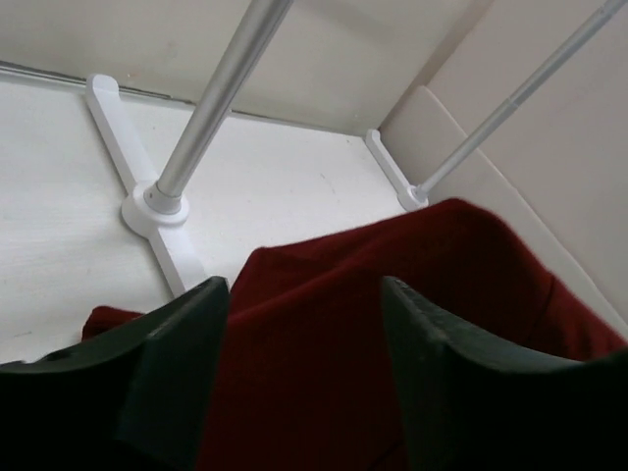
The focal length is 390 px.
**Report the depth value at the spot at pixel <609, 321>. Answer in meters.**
0.66 m from the camera.

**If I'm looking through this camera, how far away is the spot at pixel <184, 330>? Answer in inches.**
The depth is 4 in.

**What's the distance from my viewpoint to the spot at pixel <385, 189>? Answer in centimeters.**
Somewhere near 74 cm.

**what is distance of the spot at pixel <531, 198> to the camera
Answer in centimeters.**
Maybe 73 cm.

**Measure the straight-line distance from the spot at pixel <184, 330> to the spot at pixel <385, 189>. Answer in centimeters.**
My estimate is 67 cm.

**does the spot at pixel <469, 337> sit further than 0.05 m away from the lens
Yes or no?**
yes

